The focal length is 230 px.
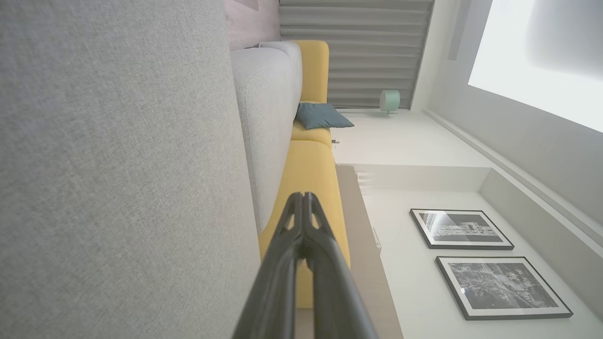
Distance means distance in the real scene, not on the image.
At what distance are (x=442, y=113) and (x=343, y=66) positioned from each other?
1616 millimetres

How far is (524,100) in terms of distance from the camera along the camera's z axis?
2.009m

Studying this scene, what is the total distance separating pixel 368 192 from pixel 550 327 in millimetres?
1454

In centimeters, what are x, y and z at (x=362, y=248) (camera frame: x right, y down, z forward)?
(33.3, 37.9, 126.2)

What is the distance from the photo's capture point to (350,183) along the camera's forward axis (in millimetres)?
1847

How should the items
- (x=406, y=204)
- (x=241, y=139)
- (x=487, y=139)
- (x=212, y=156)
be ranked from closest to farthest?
(x=212, y=156), (x=241, y=139), (x=406, y=204), (x=487, y=139)

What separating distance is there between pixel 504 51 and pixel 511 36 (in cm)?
13.9

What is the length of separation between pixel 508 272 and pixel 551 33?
200.3 cm

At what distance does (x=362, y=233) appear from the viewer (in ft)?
4.480

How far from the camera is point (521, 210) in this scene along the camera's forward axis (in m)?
1.754

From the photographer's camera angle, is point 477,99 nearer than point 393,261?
No

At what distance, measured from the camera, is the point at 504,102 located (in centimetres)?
226.4

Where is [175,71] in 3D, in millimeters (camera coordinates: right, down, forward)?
(-115, -100, 207)

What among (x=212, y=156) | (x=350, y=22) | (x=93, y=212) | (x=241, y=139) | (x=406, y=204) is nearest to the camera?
(x=93, y=212)

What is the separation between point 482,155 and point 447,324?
6.111 ft

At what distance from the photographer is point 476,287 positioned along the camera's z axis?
4.338ft

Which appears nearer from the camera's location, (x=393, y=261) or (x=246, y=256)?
(x=246, y=256)

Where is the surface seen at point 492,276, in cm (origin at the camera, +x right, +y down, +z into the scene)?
(118.8, 60.2, 138.3)

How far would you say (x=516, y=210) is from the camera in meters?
1.805

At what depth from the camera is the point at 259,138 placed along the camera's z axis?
0.671 metres

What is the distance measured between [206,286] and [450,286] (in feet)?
5.133

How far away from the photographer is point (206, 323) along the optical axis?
27.3 cm

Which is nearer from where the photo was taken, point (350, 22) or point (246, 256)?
point (246, 256)
